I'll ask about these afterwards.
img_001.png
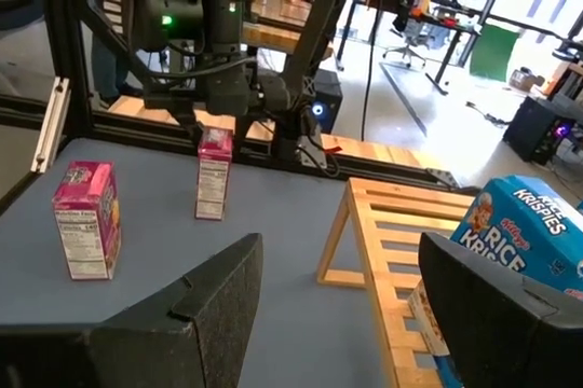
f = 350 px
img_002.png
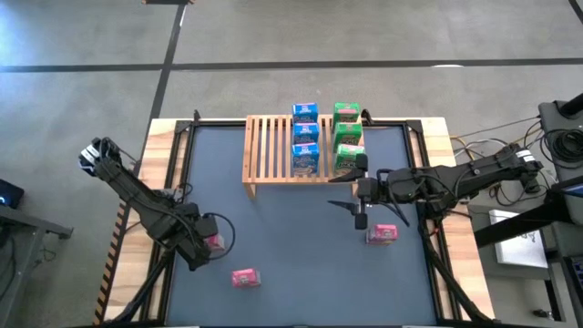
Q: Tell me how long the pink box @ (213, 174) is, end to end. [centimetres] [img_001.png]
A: about 13.4 centimetres
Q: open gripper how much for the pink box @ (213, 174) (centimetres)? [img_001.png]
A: about 4.1 centimetres
